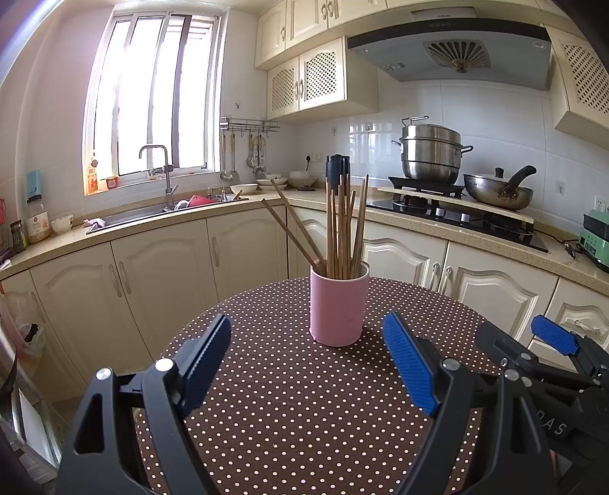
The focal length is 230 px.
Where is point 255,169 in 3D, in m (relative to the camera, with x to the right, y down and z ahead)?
(-0.382, -0.632, 1.640)

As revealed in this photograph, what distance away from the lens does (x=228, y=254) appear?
3.488 ft

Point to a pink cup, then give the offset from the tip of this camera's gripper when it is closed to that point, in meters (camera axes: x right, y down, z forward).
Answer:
(339, 305), offset (0.043, 0.032, 0.170)

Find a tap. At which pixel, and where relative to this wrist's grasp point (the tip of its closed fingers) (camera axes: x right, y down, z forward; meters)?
[167,180], offset (-0.792, -0.456, 0.990)

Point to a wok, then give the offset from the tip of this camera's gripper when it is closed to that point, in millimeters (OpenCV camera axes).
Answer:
(499, 190), offset (667, -255, 454)

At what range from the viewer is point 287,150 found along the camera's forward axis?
176.0cm

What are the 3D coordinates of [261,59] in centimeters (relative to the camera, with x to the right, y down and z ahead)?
(-33.6, -144.8, 127.0)

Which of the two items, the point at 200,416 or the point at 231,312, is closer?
the point at 200,416

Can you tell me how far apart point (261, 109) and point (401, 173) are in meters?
1.12

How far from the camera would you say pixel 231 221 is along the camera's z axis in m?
1.03

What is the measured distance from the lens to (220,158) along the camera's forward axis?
4.757ft

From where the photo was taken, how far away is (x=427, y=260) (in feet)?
2.38

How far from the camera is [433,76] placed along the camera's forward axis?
2.857ft

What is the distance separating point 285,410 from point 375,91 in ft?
5.23

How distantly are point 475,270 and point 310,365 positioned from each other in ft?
2.03

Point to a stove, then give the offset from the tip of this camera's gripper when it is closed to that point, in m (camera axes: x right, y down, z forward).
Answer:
[457, 217], offset (0.577, -0.176, 0.625)

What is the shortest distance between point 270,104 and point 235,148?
452 mm

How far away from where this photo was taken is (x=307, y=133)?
1.72 metres

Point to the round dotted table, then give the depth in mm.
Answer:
(286, 400), 237 mm

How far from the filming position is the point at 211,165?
4.868ft

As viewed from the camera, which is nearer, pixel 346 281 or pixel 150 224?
pixel 346 281

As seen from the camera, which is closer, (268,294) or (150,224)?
(268,294)

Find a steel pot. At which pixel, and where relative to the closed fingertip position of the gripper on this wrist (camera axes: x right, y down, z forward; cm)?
[432,152], offset (50.9, -44.5, 65.3)
